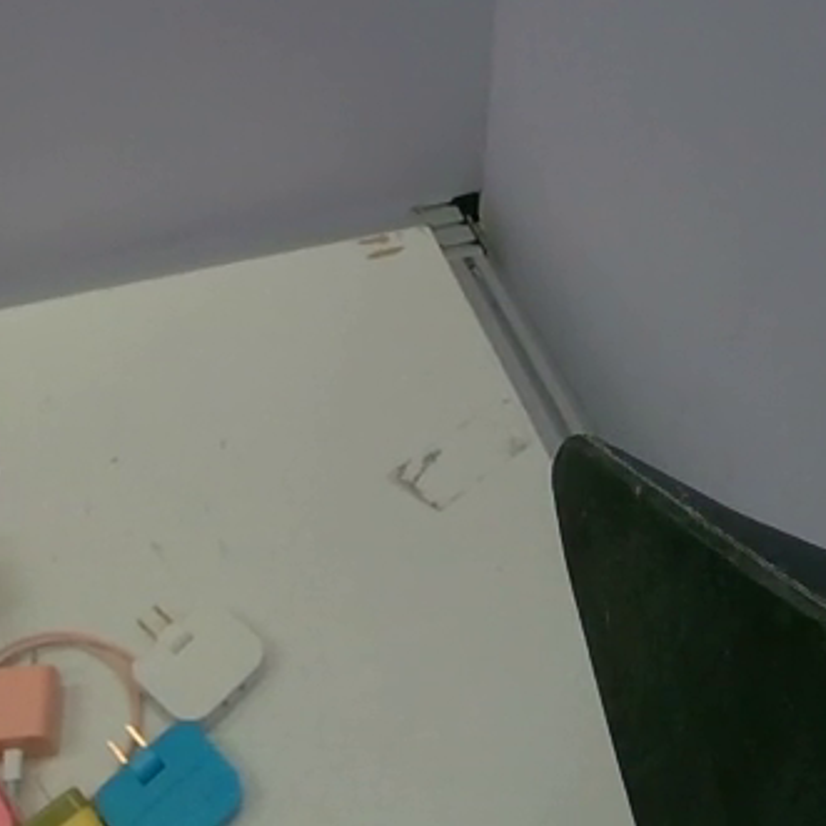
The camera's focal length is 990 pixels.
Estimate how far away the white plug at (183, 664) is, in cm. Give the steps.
Real size ~ 6.3 cm
Edge pixels: (153, 696), (232, 616)
Size in the image = sqrt((232 - 153)**2 + (696 - 616)**2) = 112 px
Distance from the camera = focal length * real size / size in the image = 990 * 6.3 / 112 = 55.7 cm
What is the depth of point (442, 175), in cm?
85.7
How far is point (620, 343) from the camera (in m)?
0.662
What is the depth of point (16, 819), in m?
0.498
